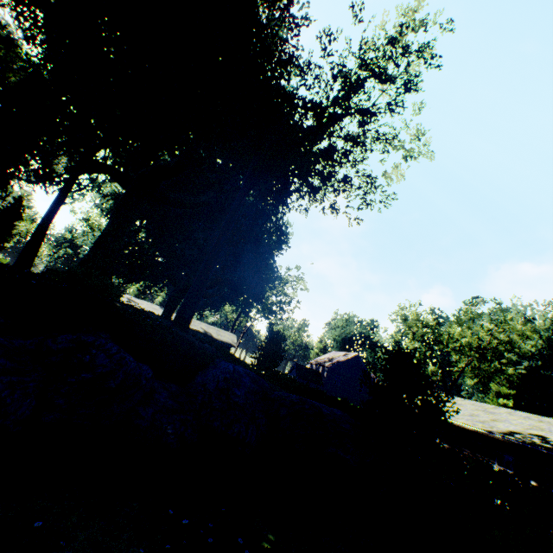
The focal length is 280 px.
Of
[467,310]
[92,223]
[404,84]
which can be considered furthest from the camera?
[92,223]

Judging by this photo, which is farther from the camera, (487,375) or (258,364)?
(487,375)

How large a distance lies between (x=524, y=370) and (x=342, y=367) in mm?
38682

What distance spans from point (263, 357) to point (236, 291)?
38.3ft

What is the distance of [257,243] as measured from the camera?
31.9 meters

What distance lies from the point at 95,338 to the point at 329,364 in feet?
168

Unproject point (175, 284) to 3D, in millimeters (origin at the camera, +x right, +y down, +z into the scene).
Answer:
(-14494, 1182, 39812)

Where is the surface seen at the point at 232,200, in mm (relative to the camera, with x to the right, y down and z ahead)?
(-5057, -8592, 31422)

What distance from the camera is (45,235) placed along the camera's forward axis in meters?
18.0

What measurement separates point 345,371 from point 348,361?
76.2 inches

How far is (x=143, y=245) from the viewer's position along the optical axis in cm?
3488

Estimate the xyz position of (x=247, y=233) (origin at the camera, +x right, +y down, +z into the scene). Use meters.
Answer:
(-3.21, -4.74, 30.66)

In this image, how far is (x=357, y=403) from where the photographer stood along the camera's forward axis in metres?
52.9

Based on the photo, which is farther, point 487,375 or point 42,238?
point 487,375

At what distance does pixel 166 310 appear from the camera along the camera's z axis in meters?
38.3

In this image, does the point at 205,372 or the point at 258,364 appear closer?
the point at 205,372

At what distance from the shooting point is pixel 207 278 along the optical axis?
525 inches

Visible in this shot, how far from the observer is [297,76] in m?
17.5

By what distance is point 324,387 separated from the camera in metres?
51.6

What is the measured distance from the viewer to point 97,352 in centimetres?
659

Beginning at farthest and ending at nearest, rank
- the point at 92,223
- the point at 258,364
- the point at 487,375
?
the point at 487,375, the point at 92,223, the point at 258,364

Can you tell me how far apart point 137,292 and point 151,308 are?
23.1 m

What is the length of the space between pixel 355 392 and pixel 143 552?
55.0 m
